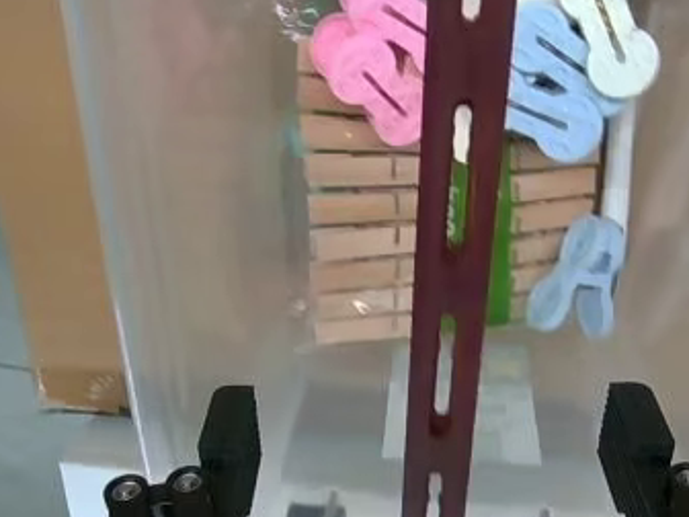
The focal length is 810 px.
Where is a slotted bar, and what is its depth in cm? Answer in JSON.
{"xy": [468, 54], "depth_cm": 16.4}
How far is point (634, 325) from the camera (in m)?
0.386
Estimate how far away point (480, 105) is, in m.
0.169
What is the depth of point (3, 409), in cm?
112.0
